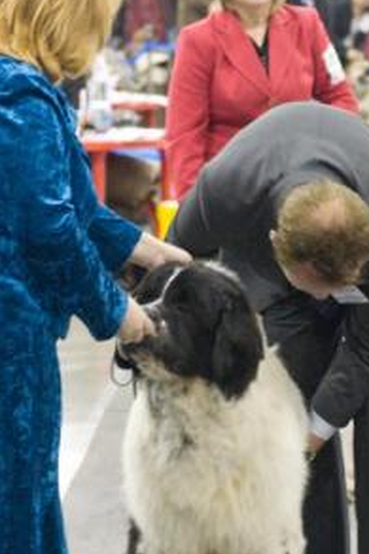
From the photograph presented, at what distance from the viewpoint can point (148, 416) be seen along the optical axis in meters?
3.28

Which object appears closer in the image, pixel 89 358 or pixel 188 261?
pixel 188 261

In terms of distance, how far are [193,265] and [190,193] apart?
355mm

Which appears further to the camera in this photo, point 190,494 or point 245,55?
point 245,55

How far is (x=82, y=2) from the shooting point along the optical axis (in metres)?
2.83

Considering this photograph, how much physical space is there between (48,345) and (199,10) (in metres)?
9.80

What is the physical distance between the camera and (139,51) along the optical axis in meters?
17.8

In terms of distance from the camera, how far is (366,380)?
3.37 metres

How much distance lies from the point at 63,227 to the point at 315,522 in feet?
4.29

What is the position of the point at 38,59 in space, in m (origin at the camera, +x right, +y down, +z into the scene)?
(-0.25, -0.38, 2.84)

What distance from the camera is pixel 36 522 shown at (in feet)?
9.74

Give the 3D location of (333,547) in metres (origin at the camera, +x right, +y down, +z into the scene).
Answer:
(0.35, 0.64, 3.79)

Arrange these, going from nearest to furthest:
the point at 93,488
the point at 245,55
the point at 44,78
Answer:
the point at 44,78, the point at 245,55, the point at 93,488

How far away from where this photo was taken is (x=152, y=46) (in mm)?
18154

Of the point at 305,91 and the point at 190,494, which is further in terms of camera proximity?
the point at 305,91

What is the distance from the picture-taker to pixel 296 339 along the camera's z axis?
3.56 m

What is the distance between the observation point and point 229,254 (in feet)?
11.2

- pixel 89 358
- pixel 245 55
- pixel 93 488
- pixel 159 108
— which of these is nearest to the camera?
pixel 245 55

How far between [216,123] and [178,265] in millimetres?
1473

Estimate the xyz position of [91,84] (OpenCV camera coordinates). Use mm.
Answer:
(-544, -1132, 9581)

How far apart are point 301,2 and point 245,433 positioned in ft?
7.42

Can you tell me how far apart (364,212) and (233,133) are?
5.33 feet

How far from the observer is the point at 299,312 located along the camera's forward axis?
355 cm
